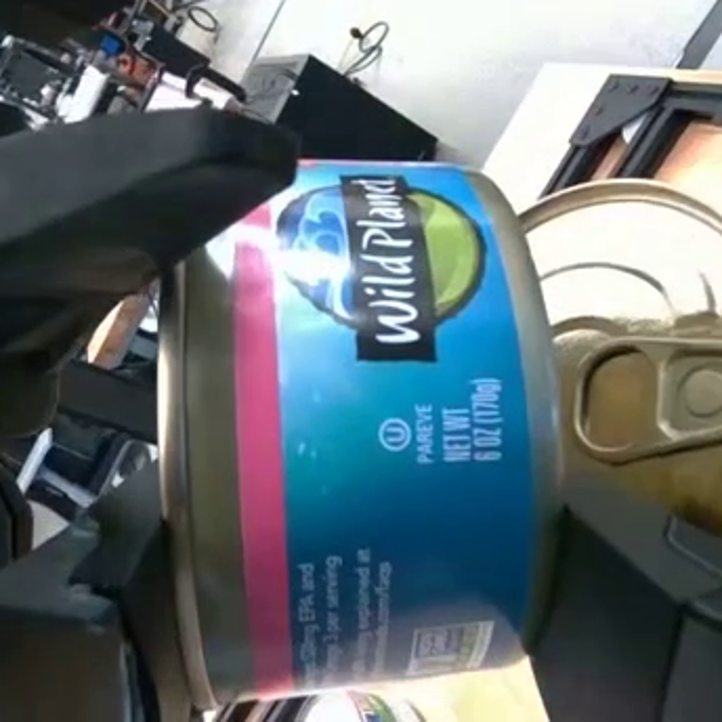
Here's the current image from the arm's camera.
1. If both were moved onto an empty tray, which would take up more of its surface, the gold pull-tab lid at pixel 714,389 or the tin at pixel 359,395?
the tin
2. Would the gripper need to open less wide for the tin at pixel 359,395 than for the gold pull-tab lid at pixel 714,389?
no
